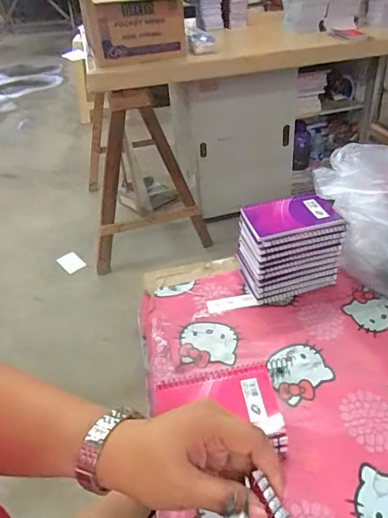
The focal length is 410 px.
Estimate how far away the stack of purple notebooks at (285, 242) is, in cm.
63.7
